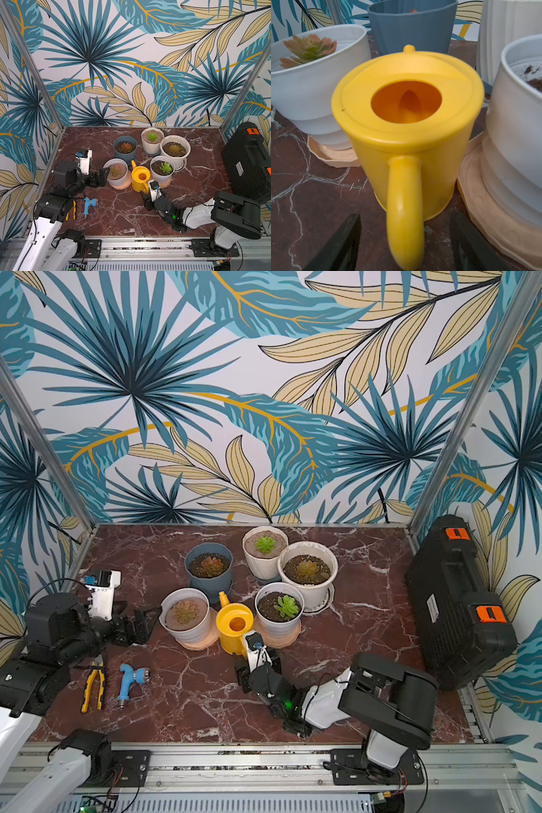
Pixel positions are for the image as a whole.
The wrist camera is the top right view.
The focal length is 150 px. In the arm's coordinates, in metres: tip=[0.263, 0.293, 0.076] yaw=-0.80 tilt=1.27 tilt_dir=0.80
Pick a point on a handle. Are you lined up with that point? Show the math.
Handle: pixel (403, 210)
Spot straight below the gripper: (405, 220)
Offset right in the image ≈ 0.003 m
Offset up in the image ≈ -0.010 m, ignoring height (the point only appears above the landing spot because of the viewpoint)
Image right, in the arm's axes = (cos(yaw), sin(yaw)) = (cos(-0.80), sin(-0.80)) = (0.697, -0.717)
Image up, in the arm's axes = (-sin(yaw), cos(yaw)) = (0.717, 0.697)
Move = offset right × image right + offset up × image up = 0.003 × (0.697, -0.717) + (-0.010) × (0.717, 0.697) = (-0.005, -0.009) m
Goal = tip + move = (0.263, 0.293) + (-0.005, -0.009) = (0.258, 0.284) m
Length of the move = √((-0.005)² + (-0.009)²) = 0.010 m
Lined up (within 0.02 m)? 0.010 < 0.02, so yes
